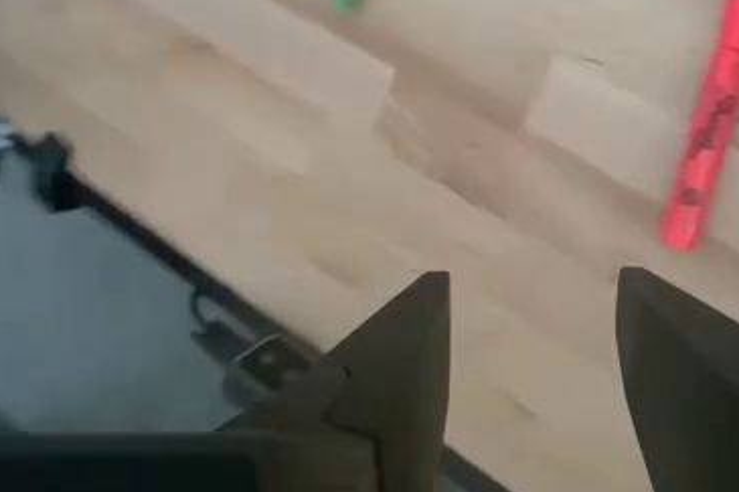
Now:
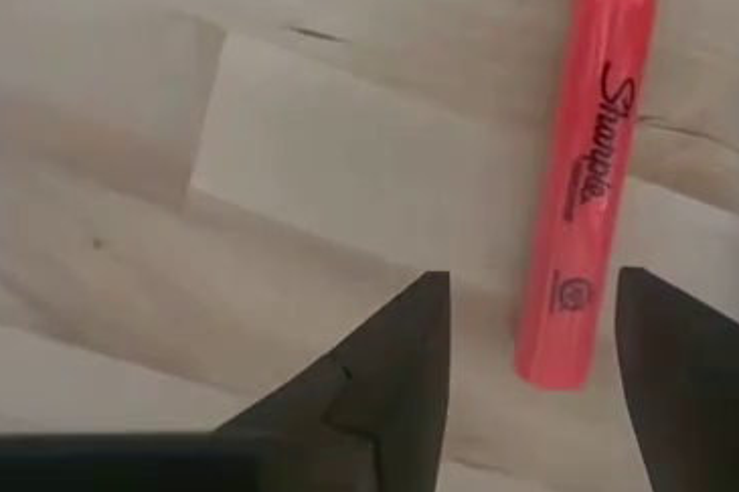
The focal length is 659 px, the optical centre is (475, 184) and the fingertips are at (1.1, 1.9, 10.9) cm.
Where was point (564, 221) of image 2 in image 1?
[690, 159]
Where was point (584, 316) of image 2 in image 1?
[697, 209]
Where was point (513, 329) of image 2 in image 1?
[660, 215]
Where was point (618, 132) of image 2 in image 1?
[721, 120]
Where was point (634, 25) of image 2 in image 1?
[736, 71]
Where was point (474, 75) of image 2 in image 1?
[663, 88]
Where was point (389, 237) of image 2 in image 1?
[610, 161]
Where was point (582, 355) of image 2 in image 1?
[694, 231]
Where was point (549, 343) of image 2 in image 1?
[677, 222]
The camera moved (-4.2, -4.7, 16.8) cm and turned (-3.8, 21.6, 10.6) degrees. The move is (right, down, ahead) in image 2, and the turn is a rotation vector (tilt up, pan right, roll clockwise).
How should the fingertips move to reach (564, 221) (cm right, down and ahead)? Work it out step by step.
Same point in image 1: (690, 159)
Lens distortion: small
Without the rotation = (690, 159) rotated by (3.8, -21.6, -10.6) degrees = (424, 102)
Shift in x = 424 - 564 = -140 px
Pixels from centre = 424 - 475 = -51 px
Depth = (focal length * move right - pixels from centre * move ahead) / shift = (659 * (-4.2) - (-51) * 16.8) / (-140) = (-2767.8 - (-856.8)) / (-140) = -1911 / (-140) = 13.7 cm
Right of the camera = (x - centre x) * depth / focal length = (564 - 475) * 13.7 / 659 = 1.9 cm
Down from the camera = (y - centre y) * depth / focal length = (221 - 184) * 13.7 / 659 = 0.8 cm
Offset = (right, down, depth) - fingertips = (1.9, 0.8, 13.7) - (1.1, 1.9, 10.9) = (0.8, -1.1, 2.8) cm
Would closing now pinch that exact spot? no
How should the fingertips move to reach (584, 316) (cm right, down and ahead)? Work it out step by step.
Same point in image 1: (697, 209)
Lens distortion: small
Without the rotation = (697, 209) rotated by (3.8, -21.6, -10.6) degrees = (439, 148)
Shift in y = 148 - 316 = -168 px
Pixels from centre = 148 - 184 = -36 px
Depth = (focal length * move down - pixels from centre * move ahead) / shift = (659 * (-4.7) - (-36) * 16.8) / (-168) = (-3097.3 - (-604.8)) / (-168) = -2492.5 / (-168) = 14.8 cm
Right of the camera = (x - centre x) * depth / focal length = (584 - 475) * 14.8 / 659 = 2.4 cm
Down from the camera = (y - centre y) * depth / focal length = (316 - 184) * 14.8 / 659 = 3.0 cm
Offset = (right, down, depth) - fingertips = (2.4, 3.0, 14.8) - (1.1, 1.9, 10.9) = (1.3, 1.1, 3.9) cm
Would closing now pinch that exact spot? no
